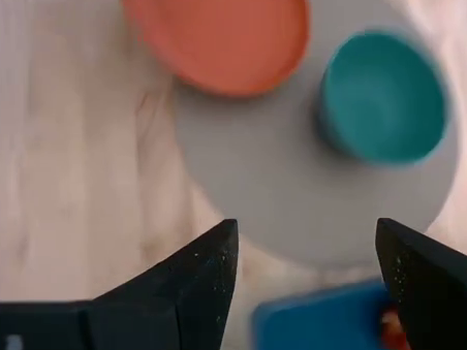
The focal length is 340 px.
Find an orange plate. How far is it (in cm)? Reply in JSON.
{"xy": [225, 32], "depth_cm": 36.0}
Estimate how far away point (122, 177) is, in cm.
31.9
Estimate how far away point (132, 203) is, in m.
0.317
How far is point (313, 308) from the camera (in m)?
0.352
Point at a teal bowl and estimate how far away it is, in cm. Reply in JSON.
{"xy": [383, 100], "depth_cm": 41.0}
